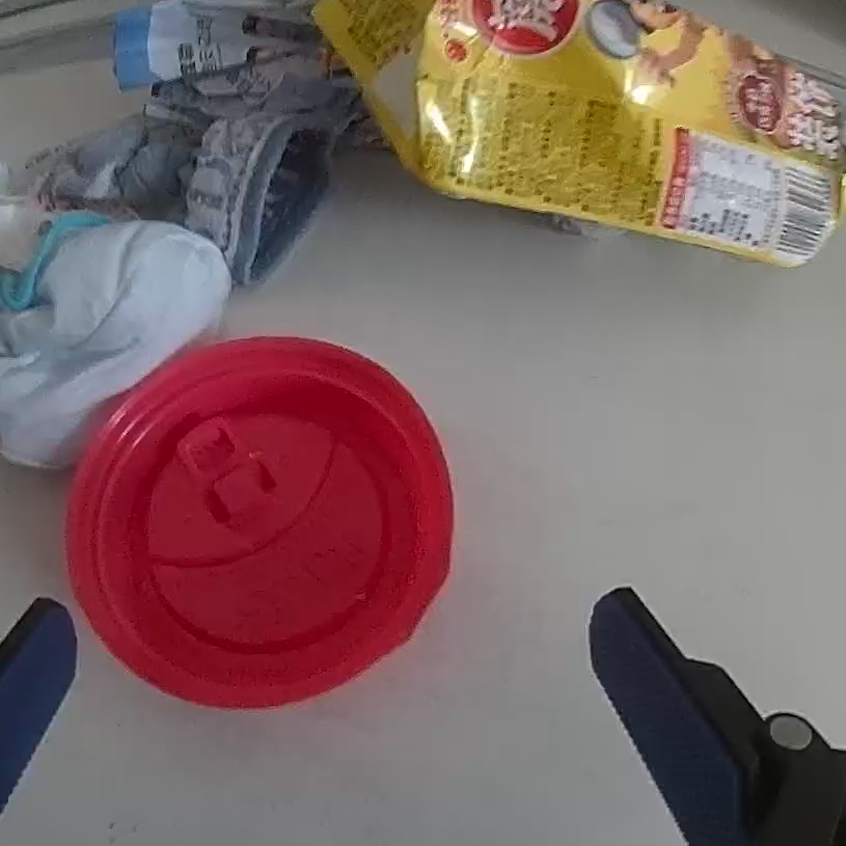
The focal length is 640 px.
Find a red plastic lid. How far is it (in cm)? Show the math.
Position in the image: (261, 516)
Edge pixels: (259, 336), (259, 709)
Apparent span = 709 - 336 = 373 px
Physical span ≈ 8.4 cm
Distance = focal length × physical span / apparent span = 640 × 8.4 / 373 = 14.4 cm
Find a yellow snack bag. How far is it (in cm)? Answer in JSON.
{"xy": [593, 111], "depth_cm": 12.9}
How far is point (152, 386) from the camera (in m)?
0.146
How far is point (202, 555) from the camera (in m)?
0.142
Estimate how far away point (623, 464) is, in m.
0.144
